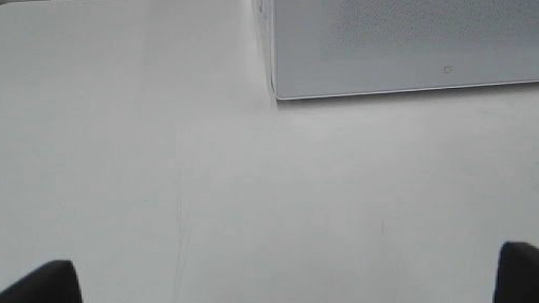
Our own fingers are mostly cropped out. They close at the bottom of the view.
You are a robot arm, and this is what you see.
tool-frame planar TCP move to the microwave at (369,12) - Right: 7.3 cm, up: 3.1 cm
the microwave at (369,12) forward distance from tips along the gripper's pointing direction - 37.6 cm
